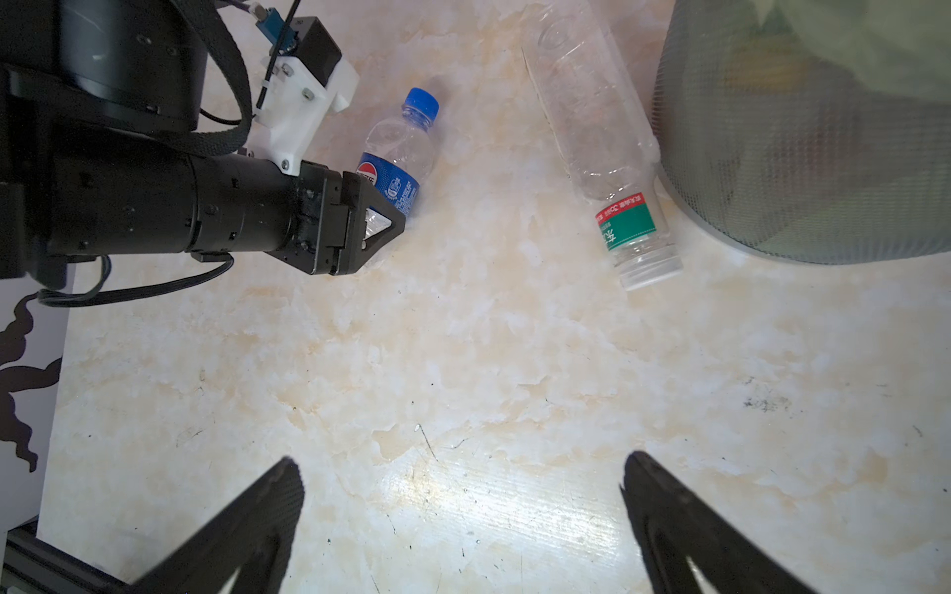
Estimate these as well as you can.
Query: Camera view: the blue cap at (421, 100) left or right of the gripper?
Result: left
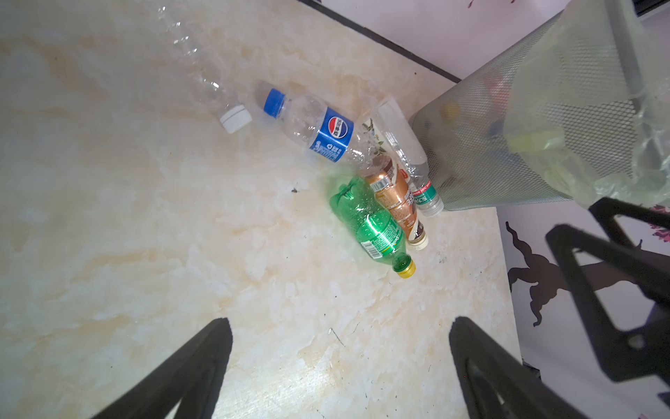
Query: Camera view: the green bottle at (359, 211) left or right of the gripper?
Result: right
